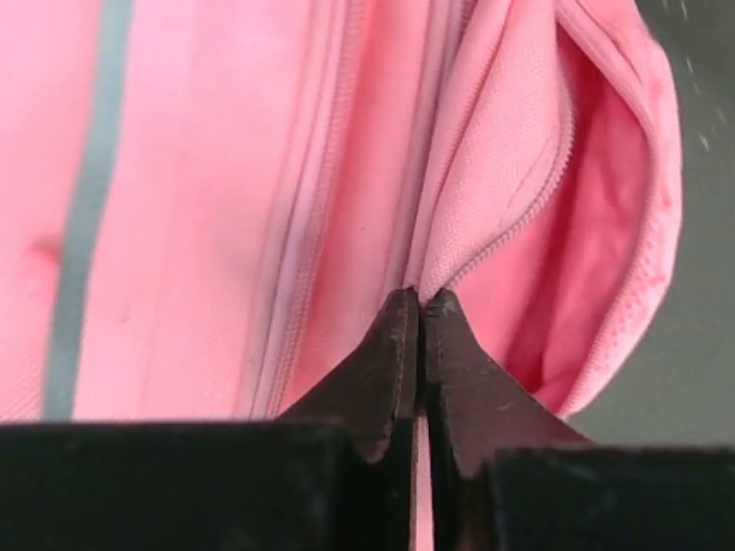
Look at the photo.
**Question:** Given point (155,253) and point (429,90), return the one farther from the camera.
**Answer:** point (155,253)

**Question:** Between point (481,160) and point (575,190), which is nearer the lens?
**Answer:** point (481,160)

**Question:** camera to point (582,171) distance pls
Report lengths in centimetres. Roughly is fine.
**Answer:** ~22 centimeters

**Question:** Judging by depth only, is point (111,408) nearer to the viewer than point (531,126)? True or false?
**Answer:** false

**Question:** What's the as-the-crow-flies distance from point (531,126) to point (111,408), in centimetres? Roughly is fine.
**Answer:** ~19 centimeters

